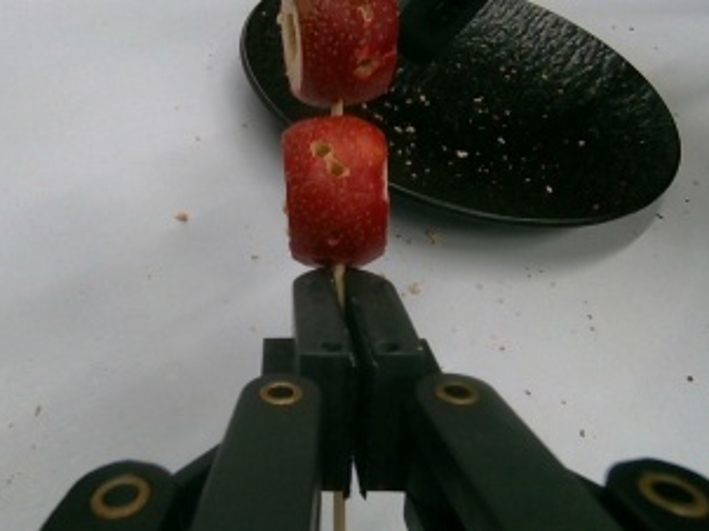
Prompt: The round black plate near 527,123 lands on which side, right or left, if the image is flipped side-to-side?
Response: Left

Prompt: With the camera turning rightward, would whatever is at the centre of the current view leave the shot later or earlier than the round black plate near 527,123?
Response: Earlier

